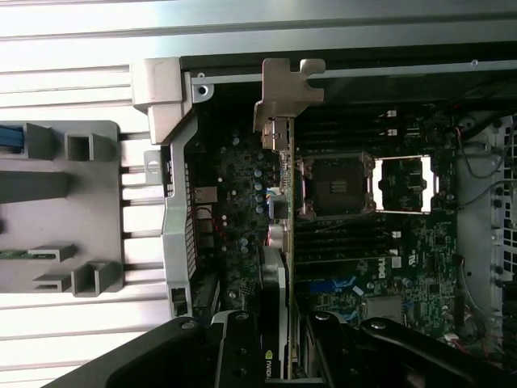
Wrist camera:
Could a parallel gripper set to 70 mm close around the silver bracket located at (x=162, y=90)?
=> yes
